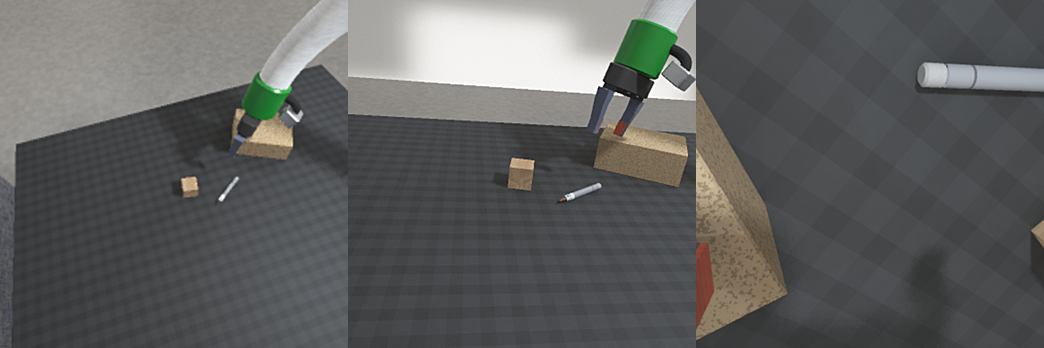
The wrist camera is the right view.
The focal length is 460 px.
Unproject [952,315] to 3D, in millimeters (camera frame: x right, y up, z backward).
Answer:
(40, -68, -225)

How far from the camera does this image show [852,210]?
0.18m

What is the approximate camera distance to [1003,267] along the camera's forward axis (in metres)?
0.22

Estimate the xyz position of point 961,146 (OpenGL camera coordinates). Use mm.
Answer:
(36, 11, -186)

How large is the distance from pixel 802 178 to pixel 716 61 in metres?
0.05

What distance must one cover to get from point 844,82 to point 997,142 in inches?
2.79

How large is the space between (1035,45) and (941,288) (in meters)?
0.11

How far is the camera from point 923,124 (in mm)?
176

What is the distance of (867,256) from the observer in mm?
194

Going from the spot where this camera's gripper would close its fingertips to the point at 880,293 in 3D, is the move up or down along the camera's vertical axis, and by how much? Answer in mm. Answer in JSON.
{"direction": "down", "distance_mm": 32}

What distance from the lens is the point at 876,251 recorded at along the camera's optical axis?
0.20 meters

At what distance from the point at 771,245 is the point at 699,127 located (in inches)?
1.68

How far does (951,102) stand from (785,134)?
0.06 m

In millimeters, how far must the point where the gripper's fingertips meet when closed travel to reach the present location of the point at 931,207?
90

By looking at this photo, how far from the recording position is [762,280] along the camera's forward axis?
0.392ft

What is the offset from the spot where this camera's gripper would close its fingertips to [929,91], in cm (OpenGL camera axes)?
(1.9, 5.1, -6.4)

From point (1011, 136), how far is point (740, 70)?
111mm

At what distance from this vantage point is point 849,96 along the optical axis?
0.16 meters

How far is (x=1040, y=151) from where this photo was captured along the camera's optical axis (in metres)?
0.20

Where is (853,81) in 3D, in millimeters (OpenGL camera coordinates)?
(-6, 32, -160)

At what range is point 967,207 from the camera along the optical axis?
200 mm

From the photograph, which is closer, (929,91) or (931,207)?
(929,91)
